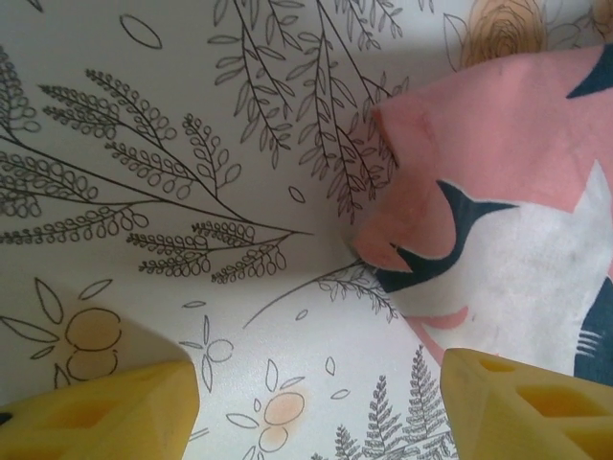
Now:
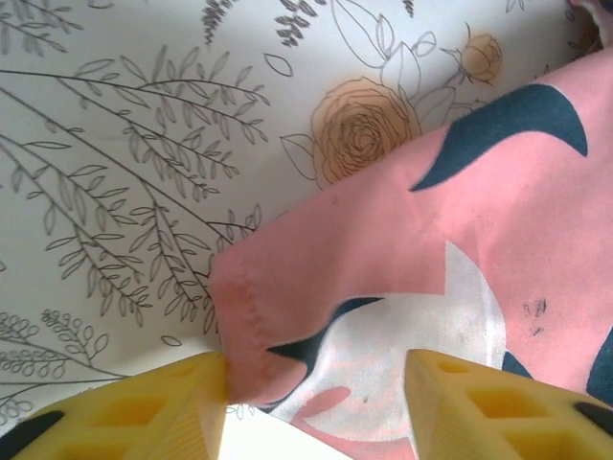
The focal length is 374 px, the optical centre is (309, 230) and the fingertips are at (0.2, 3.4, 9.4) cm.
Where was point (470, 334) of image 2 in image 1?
[583, 254]
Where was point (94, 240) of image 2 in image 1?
[257, 51]
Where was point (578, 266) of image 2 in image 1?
out of view
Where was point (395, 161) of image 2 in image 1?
[552, 61]
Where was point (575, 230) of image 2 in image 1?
out of view
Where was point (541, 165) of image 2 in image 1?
out of view
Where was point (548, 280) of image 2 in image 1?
out of view
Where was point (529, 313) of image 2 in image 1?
out of view
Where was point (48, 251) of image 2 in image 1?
[209, 45]
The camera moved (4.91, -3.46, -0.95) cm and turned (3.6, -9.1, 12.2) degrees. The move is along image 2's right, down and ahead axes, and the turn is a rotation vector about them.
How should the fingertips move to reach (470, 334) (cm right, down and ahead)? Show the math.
Match in image 1: (583, 254)
Lens distortion: small
Corrected for the turn = (583, 254) rotated by (-3.6, 9.1, -12.2) degrees = (689, 209)
Shift in x = 689 - 470 = 219 px
Pixels from centre = 689 - 309 = 380 px
Depth = (focal length × move right - pixels from centre × move ahead) / shift = (374 × 4.91 - 380 × (-0.95)) / 219 = (1836.34 - (-361)) / 219 = 2197.34 / 219 = 10.0 cm
Right of the camera = (x - centre x) × depth / focal length = (470 - 309) × 10.0 / 374 = 4.3 cm
Down from the camera = (y - centre y) × depth / focal length = (334 - 230) × 10.0 / 374 = 2.8 cm
From the fingertips = (right, down, depth) - fingertips = (4.3, 2.8, 10.0) - (0.2, 3.4, 9.4) = (4.1, -0.6, 0.6) cm
Is that point where the fingertips would close? maybe
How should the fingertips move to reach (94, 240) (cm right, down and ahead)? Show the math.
Match in image 1: (257, 51)
Lens distortion: small
Corrected for the turn = (257, 51) rotated by (-3.6, 9.1, -12.2) degrees = (284, 90)
Shift in x = 284 - 94 = 190 px
Pixels from centre = 284 - 309 = -25 px
Depth = (focal length × move right - pixels from centre × move ahead) / shift = (374 × 4.91 - (-25) × (-0.95)) / 190 = (1836.34 - 23.75) / 190 = 1812.59 / 190 = 9.5 cm
Right of the camera = (x - centre x) × depth / focal length = (94 - 309) × 9.5 / 374 = -5.5 cm
Down from the camera = (y - centre y) × depth / focal length = (240 - 230) × 9.5 / 374 = 0.3 cm
From the fingertips = (right, down, depth) - fingertips = (-5.5, 0.3, 9.5) - (0.2, 3.4, 9.4) = (-5.7, -3.1, 0.1) cm
Is that point where the fingertips would close? no
